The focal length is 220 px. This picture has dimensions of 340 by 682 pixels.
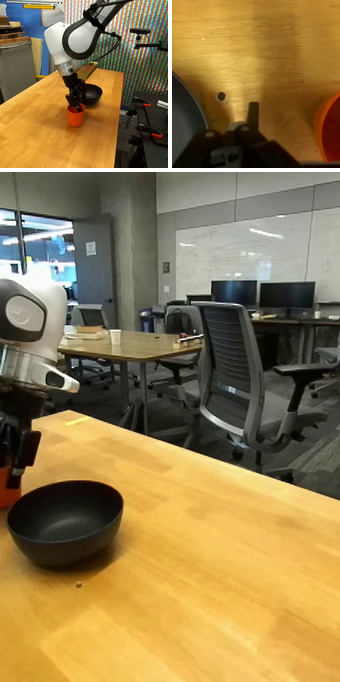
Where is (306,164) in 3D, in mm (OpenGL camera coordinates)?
(22, -36, -94)

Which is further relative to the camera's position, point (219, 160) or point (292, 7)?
point (292, 7)

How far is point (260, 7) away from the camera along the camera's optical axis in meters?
0.24

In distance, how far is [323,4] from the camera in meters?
0.23

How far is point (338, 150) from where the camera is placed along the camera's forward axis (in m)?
0.22

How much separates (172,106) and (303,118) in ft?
0.47

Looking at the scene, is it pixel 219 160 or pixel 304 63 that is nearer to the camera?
pixel 219 160

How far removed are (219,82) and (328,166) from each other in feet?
0.56

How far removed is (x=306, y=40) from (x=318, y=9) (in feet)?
0.12

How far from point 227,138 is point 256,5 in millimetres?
169

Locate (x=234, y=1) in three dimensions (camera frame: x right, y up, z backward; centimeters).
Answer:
(-2.3, 9.0, -24.4)

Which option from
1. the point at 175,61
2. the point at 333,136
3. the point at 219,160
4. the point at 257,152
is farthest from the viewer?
the point at 175,61

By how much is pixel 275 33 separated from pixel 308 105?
0.281ft

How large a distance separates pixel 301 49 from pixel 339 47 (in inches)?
1.61

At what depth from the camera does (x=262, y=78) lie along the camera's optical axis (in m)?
0.24

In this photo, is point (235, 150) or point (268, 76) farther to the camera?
point (268, 76)

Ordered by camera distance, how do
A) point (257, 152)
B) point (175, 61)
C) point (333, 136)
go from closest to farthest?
point (257, 152)
point (333, 136)
point (175, 61)

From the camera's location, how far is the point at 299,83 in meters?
0.23

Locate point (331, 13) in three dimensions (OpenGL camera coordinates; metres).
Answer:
(0.081, 0.075, -0.233)

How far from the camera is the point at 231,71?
24.1 cm

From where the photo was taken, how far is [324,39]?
0.764 ft

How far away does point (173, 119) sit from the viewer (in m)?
0.24

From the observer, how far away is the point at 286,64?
0.24 m
